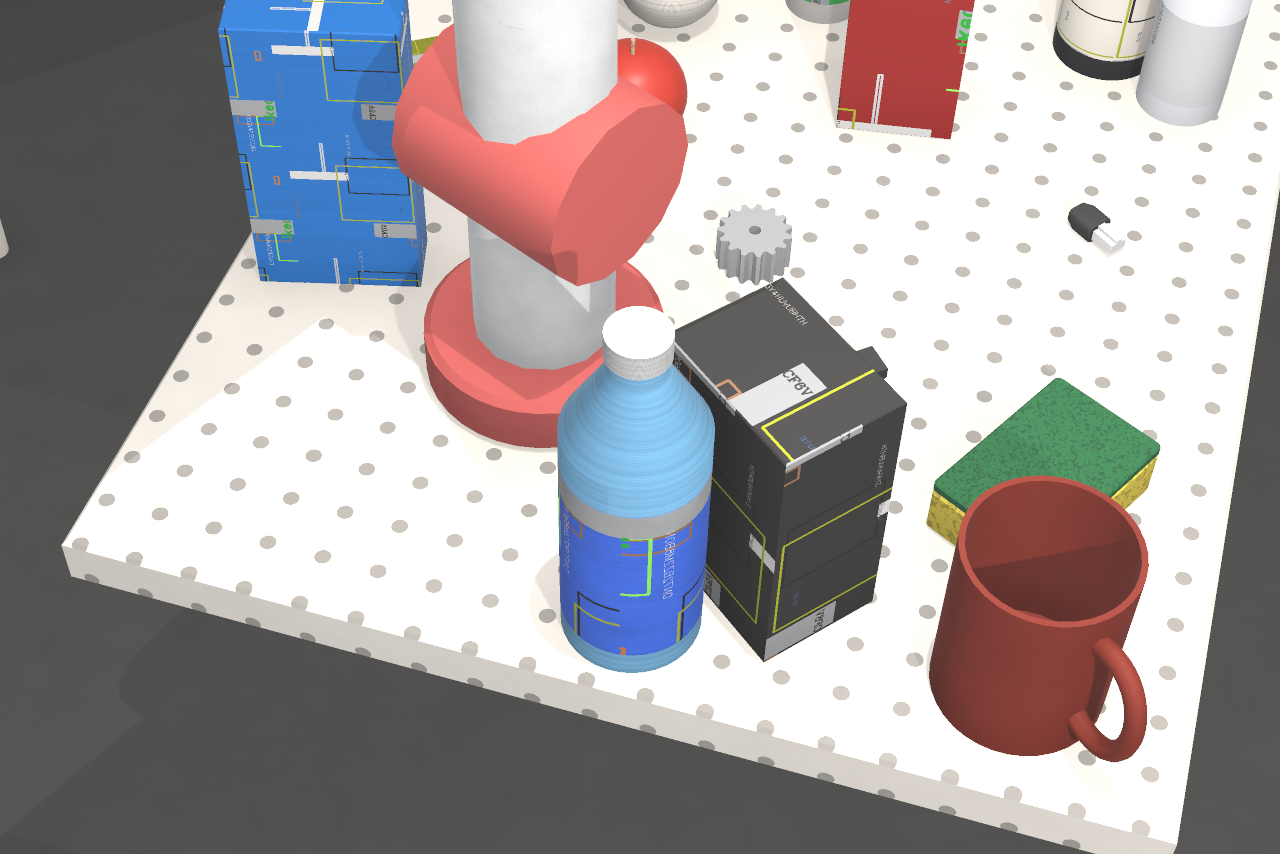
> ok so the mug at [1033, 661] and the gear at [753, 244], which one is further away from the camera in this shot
gear
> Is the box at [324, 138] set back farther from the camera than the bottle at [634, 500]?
yes
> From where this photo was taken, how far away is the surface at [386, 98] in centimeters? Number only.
106.0
